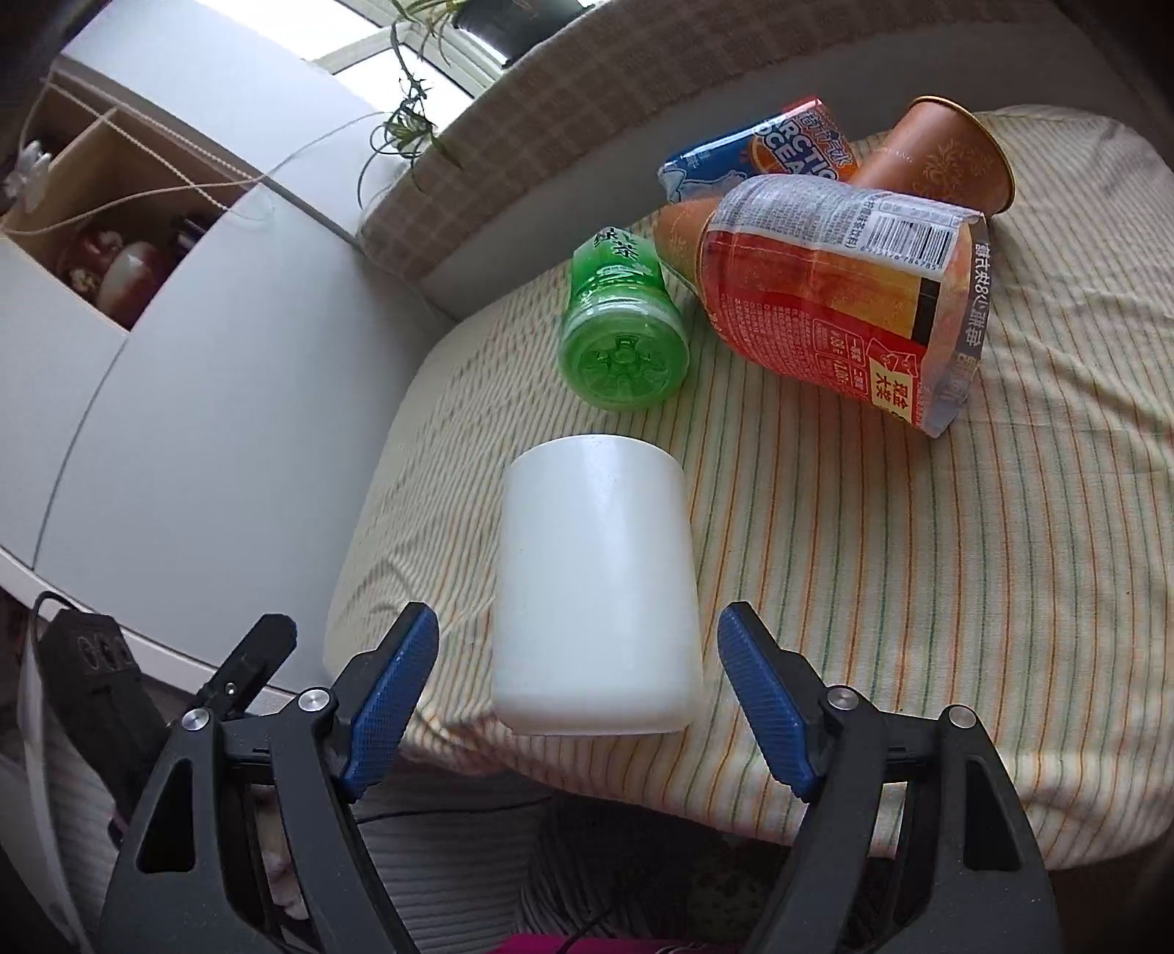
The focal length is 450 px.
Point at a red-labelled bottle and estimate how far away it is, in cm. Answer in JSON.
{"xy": [844, 279], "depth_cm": 10.2}
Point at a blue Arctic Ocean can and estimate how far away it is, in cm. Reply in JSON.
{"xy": [764, 155], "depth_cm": 19.5}
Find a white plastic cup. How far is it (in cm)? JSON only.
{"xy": [595, 588], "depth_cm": 12.9}
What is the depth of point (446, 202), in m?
0.474
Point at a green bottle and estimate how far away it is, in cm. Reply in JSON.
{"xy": [624, 323], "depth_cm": 19.5}
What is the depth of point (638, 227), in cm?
34.6
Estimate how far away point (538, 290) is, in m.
0.419
